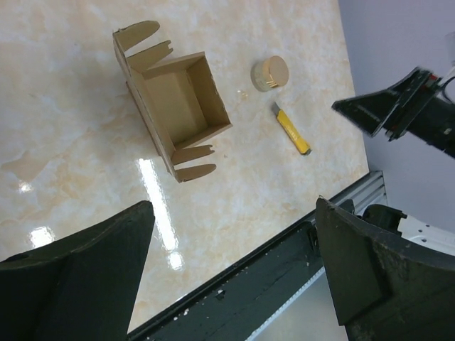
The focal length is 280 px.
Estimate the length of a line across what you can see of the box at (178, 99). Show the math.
True size ≈ 12.2 cm
Opposite edges: (146, 21), (208, 173)
Size in pixels = sqrt((208 - 146)^2 + (173 - 21)^2) = 164 px
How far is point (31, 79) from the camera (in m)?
0.31
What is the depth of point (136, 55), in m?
0.24
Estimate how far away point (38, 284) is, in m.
0.06
